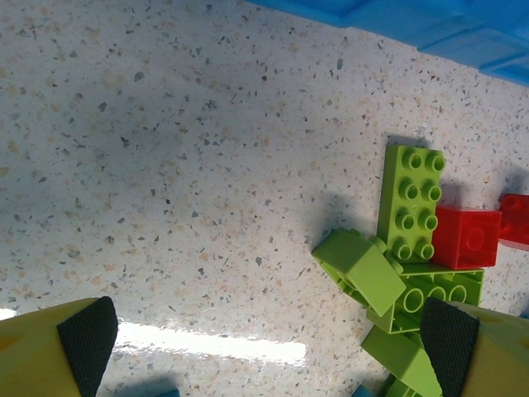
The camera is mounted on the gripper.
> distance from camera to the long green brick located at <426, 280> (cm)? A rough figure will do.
17 centimetres.
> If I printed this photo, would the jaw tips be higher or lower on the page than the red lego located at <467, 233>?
Lower.
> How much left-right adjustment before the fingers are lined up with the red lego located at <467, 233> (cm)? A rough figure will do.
11 centimetres right.
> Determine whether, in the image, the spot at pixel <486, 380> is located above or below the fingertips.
Below.
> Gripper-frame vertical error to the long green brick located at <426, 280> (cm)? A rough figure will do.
5 centimetres down.
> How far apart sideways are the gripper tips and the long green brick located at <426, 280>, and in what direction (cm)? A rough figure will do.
9 centimetres right.
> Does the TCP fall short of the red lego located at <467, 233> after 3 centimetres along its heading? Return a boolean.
True
